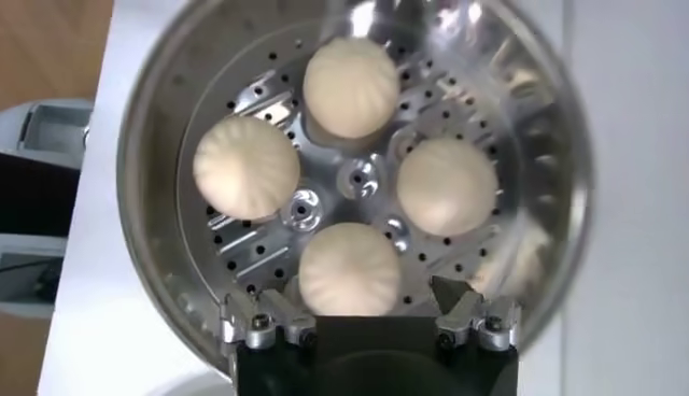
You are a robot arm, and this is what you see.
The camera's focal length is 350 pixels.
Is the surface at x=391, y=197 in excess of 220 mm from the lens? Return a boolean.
true
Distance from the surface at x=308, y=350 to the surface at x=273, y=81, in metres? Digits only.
0.223
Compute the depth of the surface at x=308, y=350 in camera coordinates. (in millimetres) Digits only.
143
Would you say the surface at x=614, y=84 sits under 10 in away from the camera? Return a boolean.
false
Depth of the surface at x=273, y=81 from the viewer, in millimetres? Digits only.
293
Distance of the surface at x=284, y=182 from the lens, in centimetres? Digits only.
24.9
